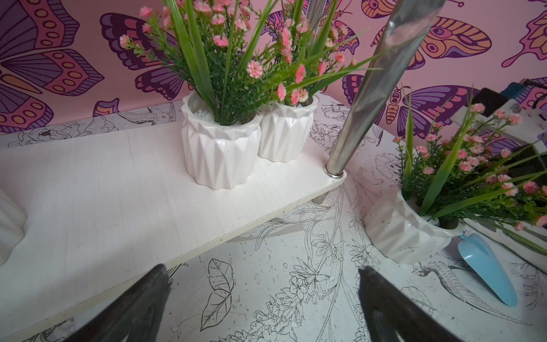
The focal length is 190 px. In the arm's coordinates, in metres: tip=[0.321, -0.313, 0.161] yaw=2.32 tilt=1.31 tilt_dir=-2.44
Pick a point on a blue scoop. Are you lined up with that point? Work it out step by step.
Blue scoop: at (475, 251)
Spot straight below the gripper: (239, 336)
Error right in the picture ≈ 0.341 m
Error up in the picture ≈ 0.097 m
Picture right, in the arm's axes = (cos(yaw), sin(yaw)) = (cos(2.32), sin(2.32)) = (-0.681, 0.732)
Picture up, in the arm's axes = (-sin(yaw), cos(yaw)) = (-0.732, -0.681)
Move = error right × picture right + error up × picture up = 0.341 × (-0.681, 0.732) + 0.097 × (-0.732, -0.681) = (-0.303, 0.184) m
Goal = tip + move = (0.321, -0.313) + (-0.303, 0.184) = (0.018, -0.129) m
Length of the move = √((-0.303)² + 0.184²) = 0.354 m
Lined up (within 0.02 m)? 0.354 ≥ 0.02, so no
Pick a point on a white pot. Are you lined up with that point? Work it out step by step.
White pot: at (221, 148)
Spot straight below the gripper: (239, 336)
Error right in the picture ≈ -0.040 m
Error up in the picture ≈ 0.117 m
Picture right, in the arm's axes = (cos(yaw), sin(yaw)) = (cos(2.32), sin(2.32)) = (-0.681, 0.732)
Picture up, in the arm's axes = (-sin(yaw), cos(yaw)) = (-0.732, -0.681)
Move = error right × picture right + error up × picture up = -0.040 × (-0.681, 0.732) + 0.117 × (-0.732, -0.681) = (-0.058, -0.109) m
Goal = tip + move = (0.321, -0.313) + (-0.058, -0.109) = (0.263, -0.422) m
Length of the move = √((-0.058)² + (-0.109)²) = 0.123 m
Lined up (within 0.02 m)? 0.123 ≥ 0.02, so no
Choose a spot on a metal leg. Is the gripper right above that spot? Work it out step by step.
Metal leg: at (413, 16)
Spot straight below the gripper: (239, 336)
Error right in the picture ≈ 0.114 m
Error up in the picture ≈ 0.168 m
Picture right, in the arm's axes = (cos(yaw), sin(yaw)) = (cos(2.32), sin(2.32)) = (-0.681, 0.732)
Picture up, in the arm's axes = (-sin(yaw), cos(yaw)) = (-0.732, -0.681)
Move = error right × picture right + error up × picture up = 0.114 × (-0.681, 0.732) + 0.168 × (-0.732, -0.681) = (-0.201, -0.031) m
Goal = tip + move = (0.321, -0.313) + (-0.201, -0.031) = (0.120, -0.344) m
Length of the move = √((-0.201)² + (-0.031)²) = 0.203 m
Lined up (within 0.02 m)? 0.203 ≥ 0.02, so no
